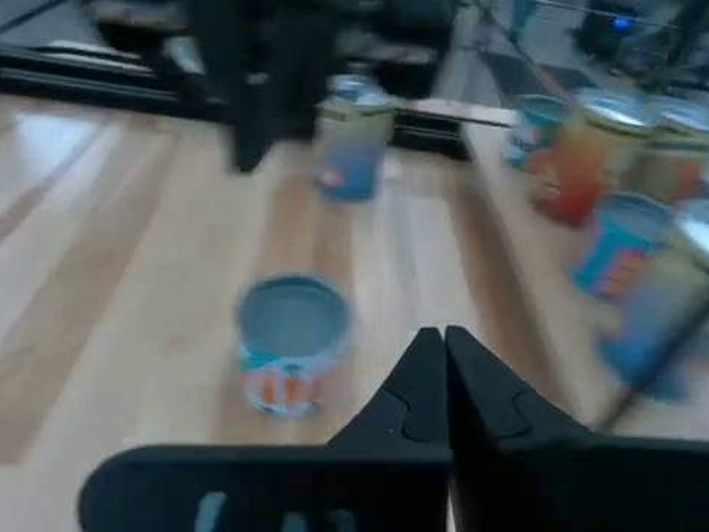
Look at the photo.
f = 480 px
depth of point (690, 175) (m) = 0.38
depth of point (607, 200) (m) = 0.33
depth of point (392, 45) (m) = 0.25
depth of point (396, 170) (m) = 0.54
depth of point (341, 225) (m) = 0.44
